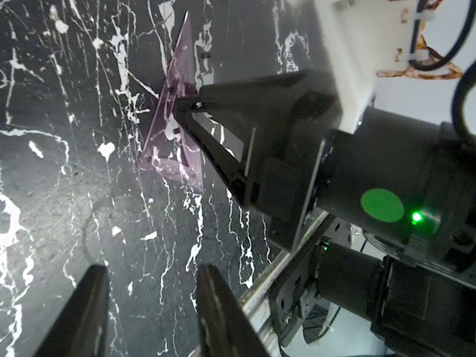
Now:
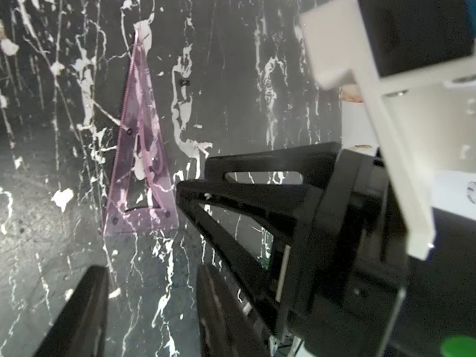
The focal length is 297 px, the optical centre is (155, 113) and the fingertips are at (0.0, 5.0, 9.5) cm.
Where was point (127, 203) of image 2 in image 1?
[159, 159]
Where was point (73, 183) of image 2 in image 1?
[114, 138]
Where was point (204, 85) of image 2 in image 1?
[225, 58]
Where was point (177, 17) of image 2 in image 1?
out of view
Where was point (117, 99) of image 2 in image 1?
[147, 69]
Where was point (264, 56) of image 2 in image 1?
[283, 31]
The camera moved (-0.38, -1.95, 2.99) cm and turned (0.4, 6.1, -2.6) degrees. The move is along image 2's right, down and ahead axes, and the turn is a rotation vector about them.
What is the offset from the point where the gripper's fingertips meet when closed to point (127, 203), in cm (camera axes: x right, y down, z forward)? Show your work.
Same point in image 1: (159, 159)
Lens distortion: small
Without the rotation = (159, 159) rotated by (-0.4, -6.1, 2.6) degrees = (125, 161)
Shift in y = 161 - 203 = -42 px
Pixels from centre = 161 - 113 = 48 px
Depth = (focal length * move down - pixels from centre * move ahead) / shift = (297 * (-1.95) - 48 * 2.99) / (-42) = (-579.15 - 143.52) / (-42) = -722.67 / (-42) = 17.2 cm
Right of the camera ~ -1.6 cm
Down from the camera ~ 4.9 cm
From the fingertips = (right, down, depth) - fingertips = (-1.6, 4.9, 17.2) - (0.0, 5.0, 9.5) = (-1.6, -0.1, 7.7) cm
Would closing now pinch that exact spot? no
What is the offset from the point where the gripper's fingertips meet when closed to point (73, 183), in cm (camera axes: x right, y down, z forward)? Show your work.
Same point in image 1: (114, 138)
Lens distortion: small
Without the rotation = (114, 138) rotated by (-0.4, -6.1, 2.6) degrees = (80, 138)
Shift in y = 138 - 183 = -45 px
Pixels from centre = 138 - 113 = 25 px
Depth = (focal length * move down - pixels from centre * move ahead) / shift = (297 * (-1.95) - 25 * 2.99) / (-45) = (-579.15 - 74.75) / (-45) = -653.9 / (-45) = 14.5 cm
Right of the camera ~ -4.0 cm
Down from the camera ~ 3.2 cm
From the fingertips = (right, down, depth) - fingertips = (-4.0, 3.2, 14.5) - (0.0, 5.0, 9.5) = (-4.0, -1.8, 5.0) cm
Would closing now pinch that exact spot? no
